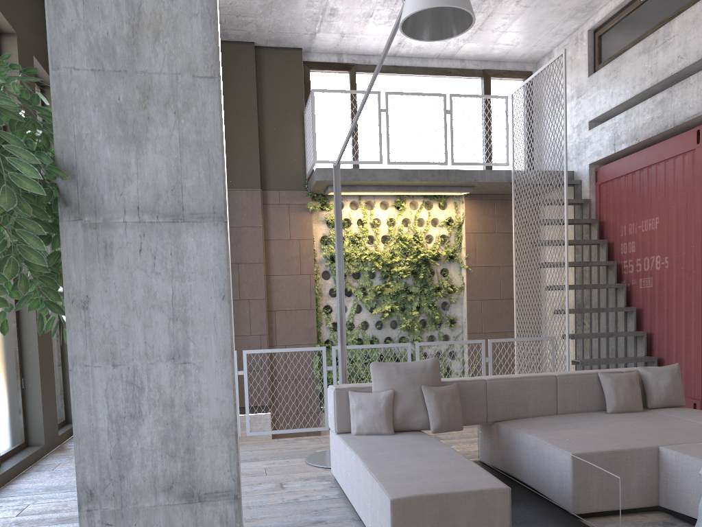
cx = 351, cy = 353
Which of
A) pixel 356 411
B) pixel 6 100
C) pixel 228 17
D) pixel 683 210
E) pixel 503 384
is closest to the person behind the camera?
pixel 6 100

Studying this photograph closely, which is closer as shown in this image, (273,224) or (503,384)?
(503,384)

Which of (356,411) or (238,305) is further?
(238,305)

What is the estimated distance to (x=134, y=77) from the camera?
4.89 feet

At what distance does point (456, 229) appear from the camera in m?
9.19

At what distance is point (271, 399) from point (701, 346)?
17.8 ft

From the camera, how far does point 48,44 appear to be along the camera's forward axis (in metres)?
1.45

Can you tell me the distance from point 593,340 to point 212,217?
757cm

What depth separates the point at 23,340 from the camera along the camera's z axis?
618 centimetres

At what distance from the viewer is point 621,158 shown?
7807 mm

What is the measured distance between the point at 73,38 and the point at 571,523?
3440 mm

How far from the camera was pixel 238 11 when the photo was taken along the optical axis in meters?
7.41

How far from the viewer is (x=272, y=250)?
28.1ft

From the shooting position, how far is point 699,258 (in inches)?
251

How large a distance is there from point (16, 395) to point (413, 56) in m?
7.05

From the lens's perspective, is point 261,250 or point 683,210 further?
point 261,250

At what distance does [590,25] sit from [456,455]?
692cm

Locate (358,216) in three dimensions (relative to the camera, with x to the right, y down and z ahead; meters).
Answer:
(0.12, -2.03, 8.89)

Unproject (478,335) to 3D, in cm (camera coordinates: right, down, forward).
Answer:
(194, -29, 916)

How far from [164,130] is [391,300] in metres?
7.54

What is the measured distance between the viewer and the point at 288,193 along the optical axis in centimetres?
855

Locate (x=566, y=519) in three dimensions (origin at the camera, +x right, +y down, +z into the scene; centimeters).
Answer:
(132, 102, 369)

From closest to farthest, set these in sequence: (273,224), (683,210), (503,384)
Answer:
(503,384) → (683,210) → (273,224)
